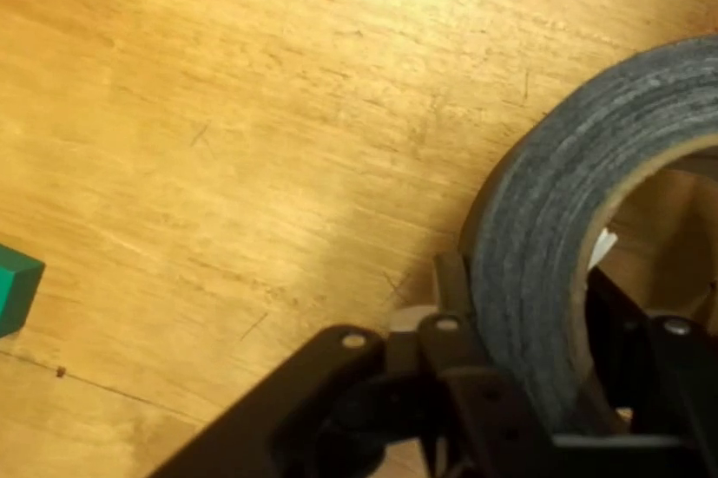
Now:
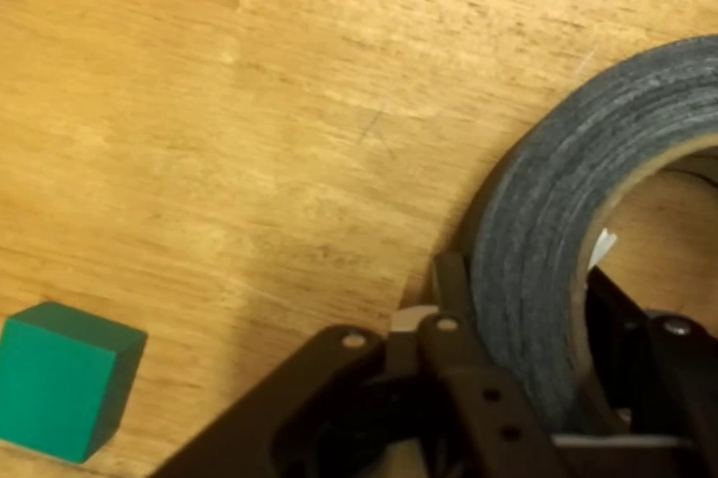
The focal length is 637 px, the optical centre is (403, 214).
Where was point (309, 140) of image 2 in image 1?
[158, 141]
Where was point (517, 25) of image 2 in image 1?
[303, 72]
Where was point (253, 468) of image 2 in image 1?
on the gripper
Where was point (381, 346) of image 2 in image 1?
on the gripper
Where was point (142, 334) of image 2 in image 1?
[41, 263]
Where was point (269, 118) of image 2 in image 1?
[132, 124]
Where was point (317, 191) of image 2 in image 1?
[162, 176]
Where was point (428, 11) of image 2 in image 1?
[242, 58]
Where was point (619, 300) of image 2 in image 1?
on the gripper
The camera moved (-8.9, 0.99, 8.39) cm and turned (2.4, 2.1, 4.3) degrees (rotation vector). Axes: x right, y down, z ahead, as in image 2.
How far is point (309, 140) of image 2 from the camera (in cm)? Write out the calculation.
In image 1: (158, 141)
Lens distortion: small
Without the rotation = (158, 141) rotated by (-2.4, -2.1, -4.3) degrees = (128, 187)
Disparity in x = 128 - 309 = -181 px
Pixels from centre = 128 - 403 = -275 px
Depth = (focal length * move right - pixels from centre * move ahead) / disparity = (637 * (-8.9) - (-275) * 8.39) / (-181) = (-5669.3 - (-2307.25)) / (-181) = -3362.05 / (-181) = 18.6 cm
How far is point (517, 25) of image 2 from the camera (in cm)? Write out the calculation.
In image 1: (303, 72)
Lens distortion: small
Without the rotation = (303, 72) rotated by (-2.4, -2.1, -4.3) degrees = (270, 108)
Disparity in x = 270 - 517 = -247 px
Pixels from centre = 270 - 403 = -133 px
Depth = (focal length * move right - pixels from centre * move ahead) / disparity = (637 * (-8.9) - (-133) * 8.39) / (-247) = (-5669.3 - (-1115.87)) / (-247) = -4553.43 / (-247) = 18.4 cm
